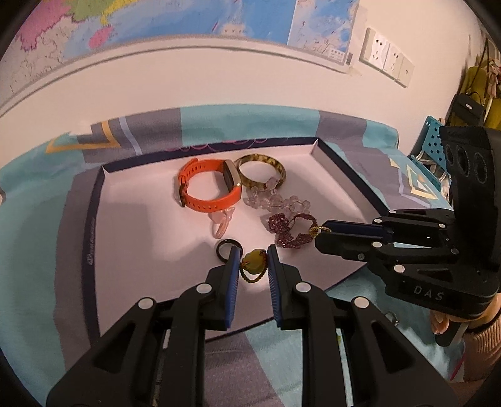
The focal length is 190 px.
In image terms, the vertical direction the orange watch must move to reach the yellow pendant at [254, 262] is down.
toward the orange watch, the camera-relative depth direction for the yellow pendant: farther
